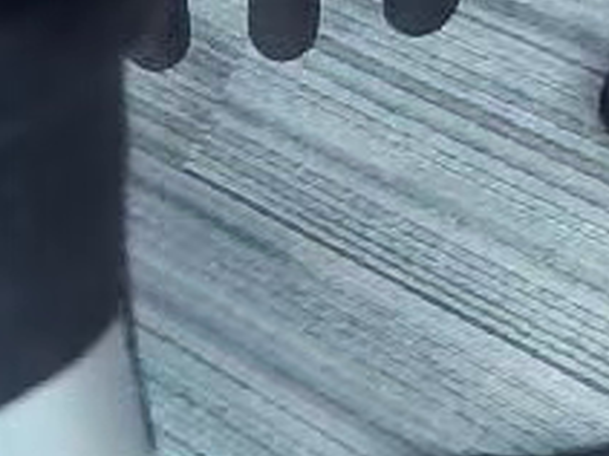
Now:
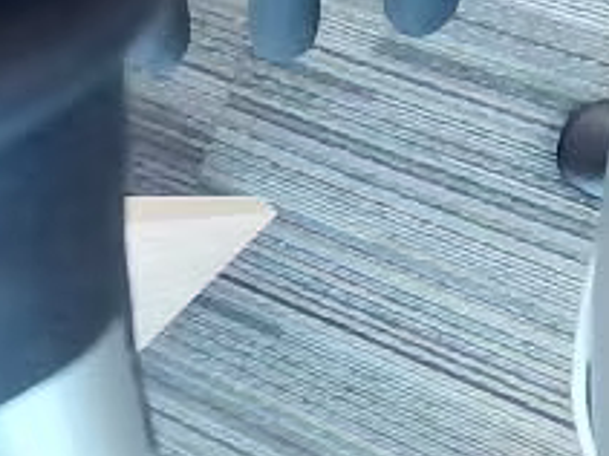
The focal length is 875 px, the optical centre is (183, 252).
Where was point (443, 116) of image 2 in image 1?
[482, 50]
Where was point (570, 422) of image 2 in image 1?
[578, 373]
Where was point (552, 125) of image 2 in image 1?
[595, 69]
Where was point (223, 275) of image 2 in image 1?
[236, 196]
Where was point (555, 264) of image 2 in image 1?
[582, 211]
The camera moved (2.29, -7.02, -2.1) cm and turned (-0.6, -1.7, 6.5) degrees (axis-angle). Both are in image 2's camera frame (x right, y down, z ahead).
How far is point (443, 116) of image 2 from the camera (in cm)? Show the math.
Match in image 1: (482, 50)
Lens distortion: small
Without the rotation = (482, 50) rotated by (0.6, 1.7, -6.5) degrees = (486, 4)
Parallax in y = 4 - 116 = -112 px
Pixels from centre = 4 - 252 = -248 px
Depth = (focal length × move down - pixels from centre × move ahead) / parallax = (875 × (-7.02) - (-248) × (-2.1)) / (-112) = (-6142.5 - 520.8) / (-112) = -6663.3 / (-112) = 59.5 cm
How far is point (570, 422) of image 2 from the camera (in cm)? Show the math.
Match in image 1: (578, 373)
Lens distortion: small
Without the rotation = (578, 373) rotated by (0.6, 1.7, -6.5) degrees = (620, 318)
Parallax in y = 318 - 422 = -104 px
Pixels from centre = 318 - 252 = 66 px
Depth = (focal length × move down - pixels from centre × move ahead) / parallax = (875 × (-7.02) - 66 × (-2.1)) / (-104) = (-6142.5 - (-138.6)) / (-104) = -6003.9 / (-104) = 57.7 cm
